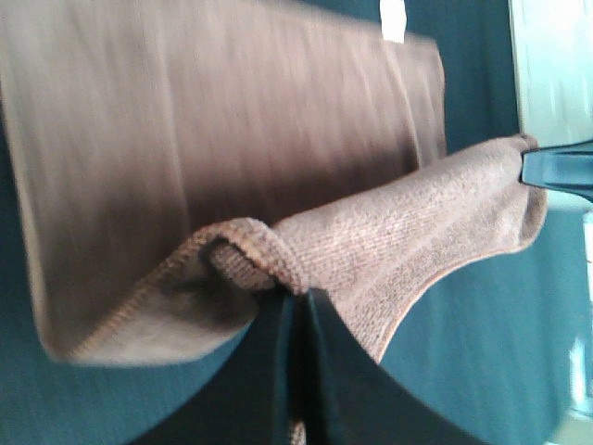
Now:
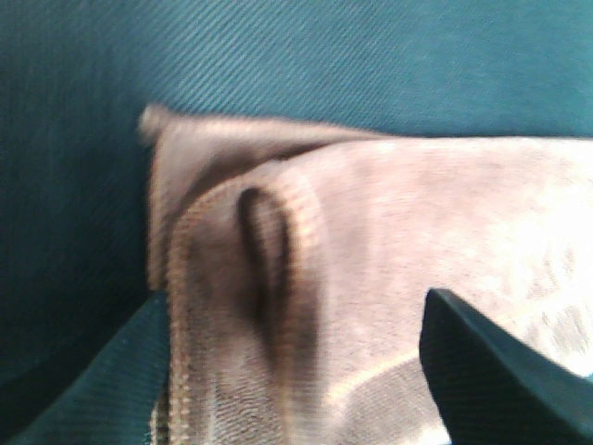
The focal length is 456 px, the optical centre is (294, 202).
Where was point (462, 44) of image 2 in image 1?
out of view
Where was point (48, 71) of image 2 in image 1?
out of view
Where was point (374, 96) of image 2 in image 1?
out of view
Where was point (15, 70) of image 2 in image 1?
out of view
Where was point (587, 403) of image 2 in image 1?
on the gripper
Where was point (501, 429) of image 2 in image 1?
on the gripper
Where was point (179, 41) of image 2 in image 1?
out of view
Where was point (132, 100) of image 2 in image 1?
out of view
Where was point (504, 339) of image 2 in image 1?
on the gripper
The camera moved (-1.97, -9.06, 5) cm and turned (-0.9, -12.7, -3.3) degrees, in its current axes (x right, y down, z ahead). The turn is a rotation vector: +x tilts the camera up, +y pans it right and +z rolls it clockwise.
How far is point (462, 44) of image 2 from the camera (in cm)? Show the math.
In image 1: out of view, so can't triangulate
Depth: about 20.1 cm
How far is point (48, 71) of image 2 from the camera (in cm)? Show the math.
In image 1: out of view, so can't triangulate
Depth: about 12.0 cm
